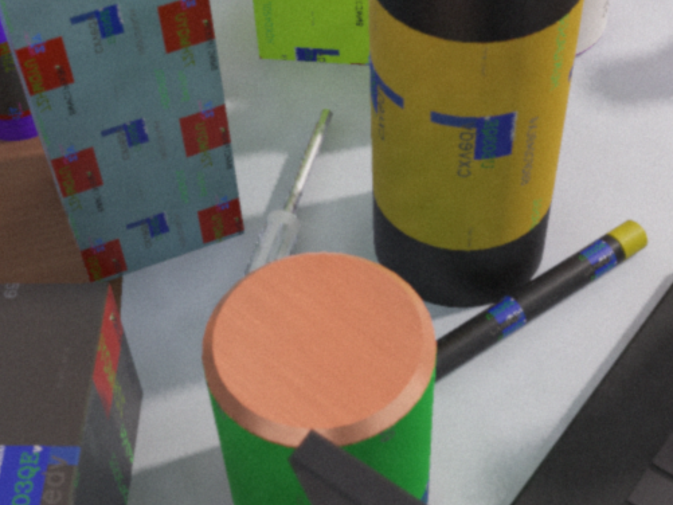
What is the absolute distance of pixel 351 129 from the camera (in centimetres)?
58.1

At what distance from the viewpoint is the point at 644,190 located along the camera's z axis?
1.805 ft

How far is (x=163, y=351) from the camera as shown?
0.50 m

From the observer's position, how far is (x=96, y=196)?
1.594ft

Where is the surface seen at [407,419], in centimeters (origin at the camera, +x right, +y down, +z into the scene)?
(2.2, 5.1, 36.3)

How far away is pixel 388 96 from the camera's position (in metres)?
0.44

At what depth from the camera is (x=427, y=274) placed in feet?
1.64

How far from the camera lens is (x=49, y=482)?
0.38 m

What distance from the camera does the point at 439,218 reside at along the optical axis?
468 mm
